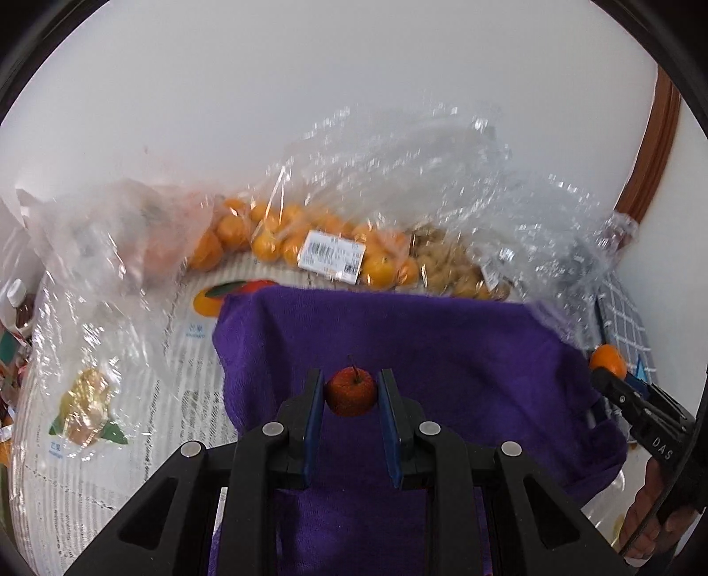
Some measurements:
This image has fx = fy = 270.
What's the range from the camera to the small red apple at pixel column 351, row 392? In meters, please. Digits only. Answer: 0.110
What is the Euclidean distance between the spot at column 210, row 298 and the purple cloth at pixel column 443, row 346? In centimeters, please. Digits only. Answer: 20.9
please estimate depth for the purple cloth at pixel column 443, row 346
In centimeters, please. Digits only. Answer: 22.9
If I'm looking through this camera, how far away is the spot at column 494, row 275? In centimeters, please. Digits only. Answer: 26.2
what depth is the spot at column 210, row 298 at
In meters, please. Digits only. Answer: 0.216
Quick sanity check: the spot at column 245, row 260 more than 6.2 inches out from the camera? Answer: yes
